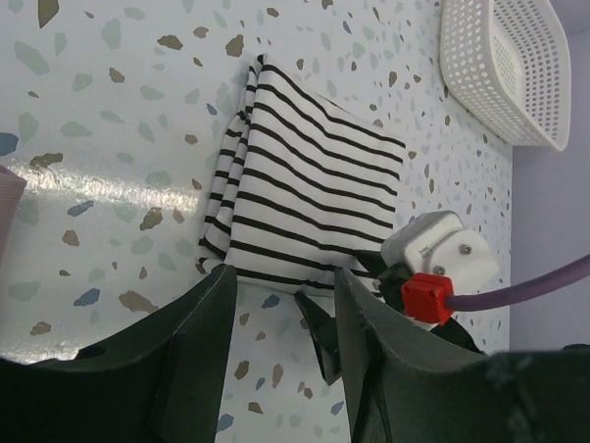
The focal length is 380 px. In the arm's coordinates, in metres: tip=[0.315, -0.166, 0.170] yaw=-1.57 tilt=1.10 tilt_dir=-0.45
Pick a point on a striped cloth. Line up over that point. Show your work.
Striped cloth: pixel (306, 180)
Where the gripper would land: (143, 259)
Gap right in the image: about 0.135 m
Gap up in the image: about 0.069 m
Image right, in the arm's axes = (cos(yaw), sin(yaw)) = (cos(-1.57), sin(-1.57)) = (0.001, -1.000)
Image up, in the arm's axes = (-sin(yaw), cos(yaw)) = (1.000, 0.001)
Move = gap right * image right + gap up * image up = 0.135 * (0.001, -1.000) + 0.069 * (1.000, 0.001) = (0.069, -0.135) m
New position = tip + move = (0.315, -0.166) + (0.069, -0.135) = (0.384, -0.301) m
Distance to move = sqrt(0.069^2 + (-0.135)^2) = 0.152 m
Lined up already (within 0.02 m)? 0.152 >= 0.02, so no
